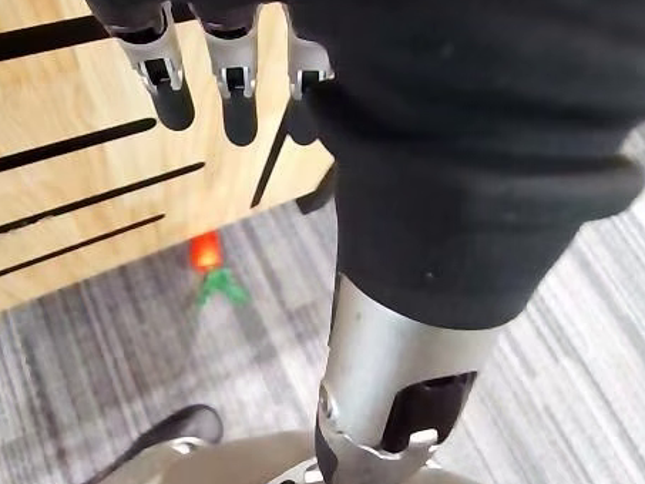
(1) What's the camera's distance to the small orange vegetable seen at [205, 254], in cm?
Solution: 62.7 cm
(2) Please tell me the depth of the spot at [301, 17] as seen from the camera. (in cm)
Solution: 6.1 cm
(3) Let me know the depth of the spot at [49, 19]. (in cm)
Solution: 18.5 cm
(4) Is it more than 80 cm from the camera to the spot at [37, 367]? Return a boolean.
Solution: false
